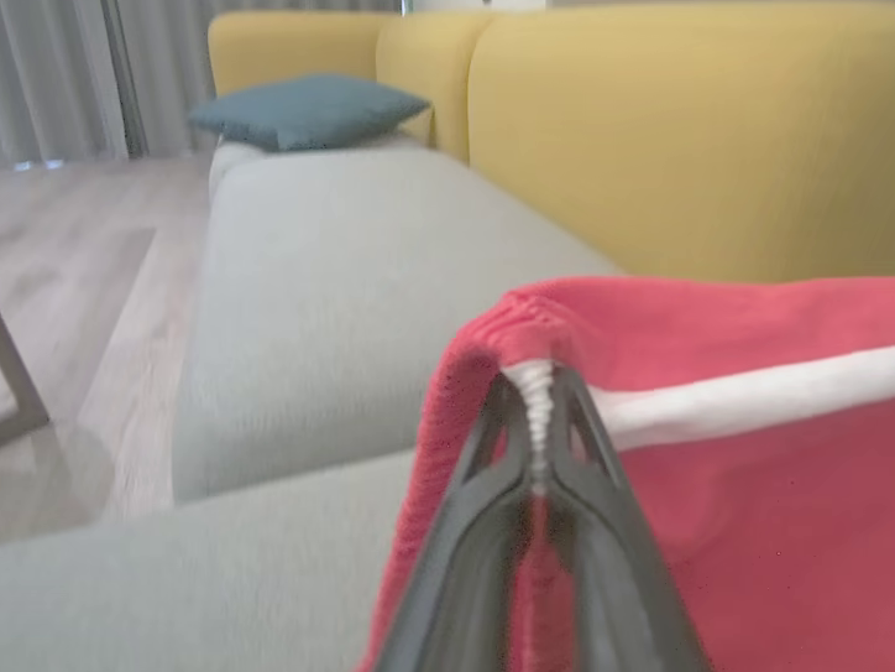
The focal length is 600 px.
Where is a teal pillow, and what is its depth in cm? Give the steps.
Position in the image: (308, 109)
Edge pixels: (190, 119), (430, 105)
Size in pixels = √((430 − 190)² + (119 − 105)²) = 240 px
Physical size ≈ 64.5 cm
Distance from the camera = focal length × physical size ÷ size in pixels = 600 × 64.5 ÷ 240 = 161.2 cm
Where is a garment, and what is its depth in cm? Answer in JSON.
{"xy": [856, 482], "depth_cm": 15.1}
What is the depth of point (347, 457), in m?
0.55
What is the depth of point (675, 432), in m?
0.12
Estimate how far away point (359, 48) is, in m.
2.53
